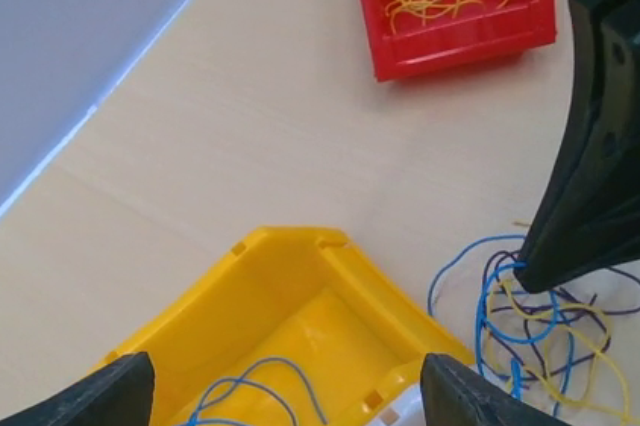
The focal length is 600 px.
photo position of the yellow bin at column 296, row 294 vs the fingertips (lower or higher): higher
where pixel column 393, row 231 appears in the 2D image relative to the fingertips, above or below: above
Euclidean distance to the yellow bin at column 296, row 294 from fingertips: 21 cm
